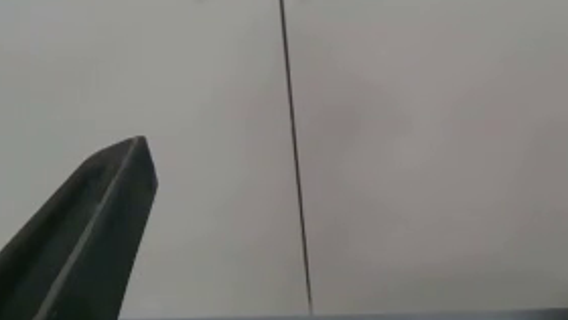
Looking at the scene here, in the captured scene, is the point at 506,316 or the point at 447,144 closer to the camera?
the point at 447,144

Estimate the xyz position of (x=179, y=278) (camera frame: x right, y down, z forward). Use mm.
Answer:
(-112, 130, 727)

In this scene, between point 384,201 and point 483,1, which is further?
point 384,201

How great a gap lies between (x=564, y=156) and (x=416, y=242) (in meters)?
0.174

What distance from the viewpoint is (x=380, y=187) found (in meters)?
0.630

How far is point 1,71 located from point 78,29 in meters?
0.081

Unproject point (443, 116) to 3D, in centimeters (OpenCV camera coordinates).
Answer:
(14.2, -3.9, 57.2)

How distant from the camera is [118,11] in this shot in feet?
1.717

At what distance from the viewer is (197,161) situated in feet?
2.025

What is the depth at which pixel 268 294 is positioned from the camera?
2.431 ft

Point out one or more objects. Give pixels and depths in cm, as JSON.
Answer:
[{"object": "cabinet doors", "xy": [295, 55], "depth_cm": 54.2}]

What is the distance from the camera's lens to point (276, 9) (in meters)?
0.515

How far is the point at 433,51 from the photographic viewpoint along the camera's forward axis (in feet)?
1.745

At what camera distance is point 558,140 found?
1.907 ft

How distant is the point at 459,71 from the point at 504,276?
0.914 feet

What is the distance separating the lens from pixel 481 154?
598 mm

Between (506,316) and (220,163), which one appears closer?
(220,163)

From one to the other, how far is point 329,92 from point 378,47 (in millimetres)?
59
